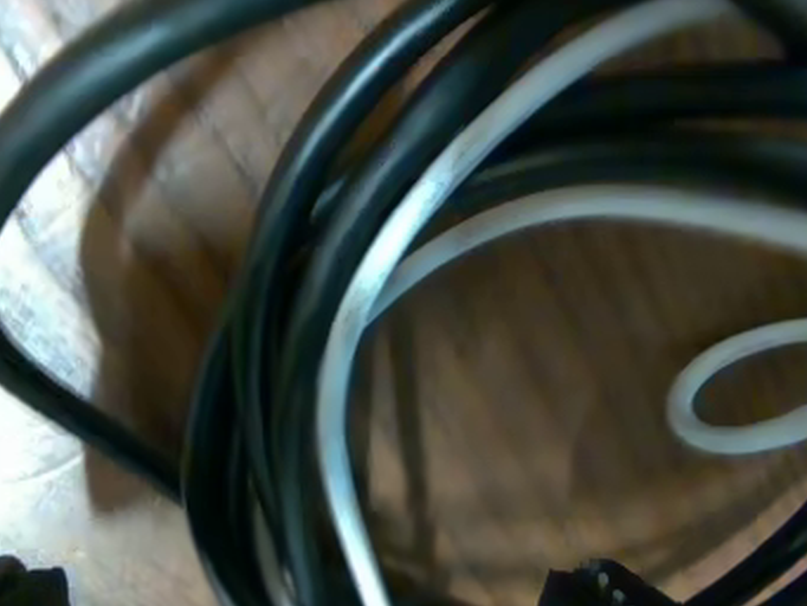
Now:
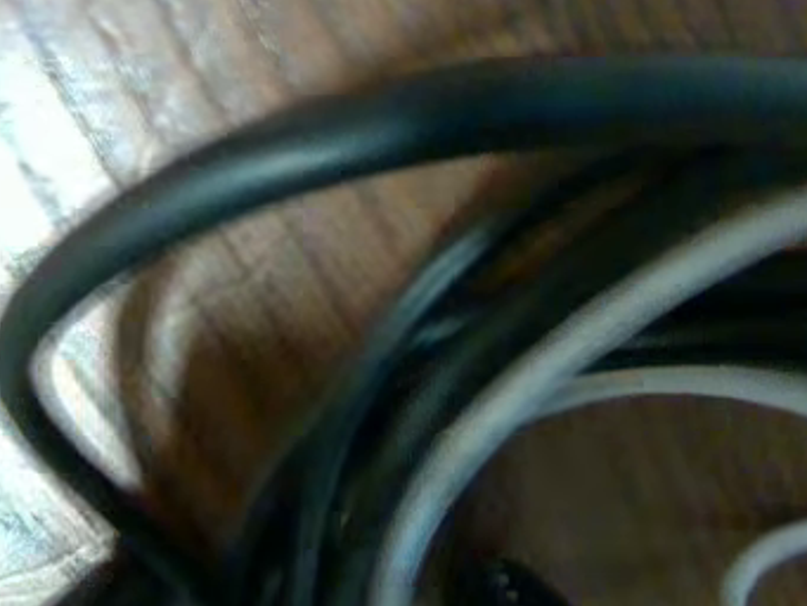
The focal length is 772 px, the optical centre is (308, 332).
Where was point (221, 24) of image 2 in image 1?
out of view
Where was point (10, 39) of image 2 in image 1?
out of view
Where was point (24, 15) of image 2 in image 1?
out of view
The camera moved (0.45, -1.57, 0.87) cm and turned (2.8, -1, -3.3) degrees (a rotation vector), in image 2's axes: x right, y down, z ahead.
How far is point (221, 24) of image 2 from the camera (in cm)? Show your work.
In image 1: out of view, so can't triangulate
Estimated depth ≈ 7.5 cm
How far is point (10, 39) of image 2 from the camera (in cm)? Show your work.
In image 1: out of view, so can't triangulate
Estimated depth ≈ 7.5 cm
